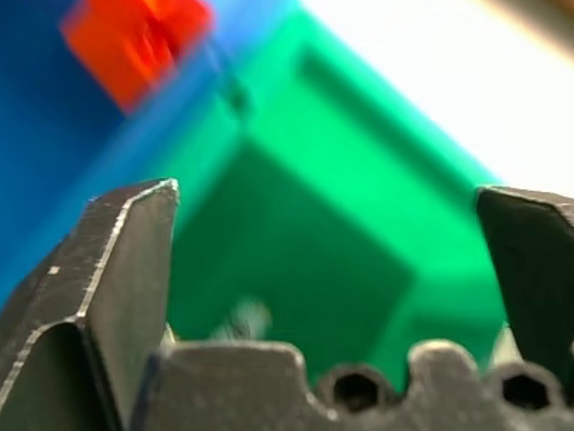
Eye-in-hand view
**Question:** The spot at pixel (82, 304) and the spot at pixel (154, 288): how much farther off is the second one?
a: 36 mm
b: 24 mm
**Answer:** b

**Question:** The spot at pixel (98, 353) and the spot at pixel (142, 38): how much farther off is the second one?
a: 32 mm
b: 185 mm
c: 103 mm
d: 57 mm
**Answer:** c

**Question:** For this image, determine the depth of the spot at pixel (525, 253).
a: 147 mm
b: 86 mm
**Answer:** b

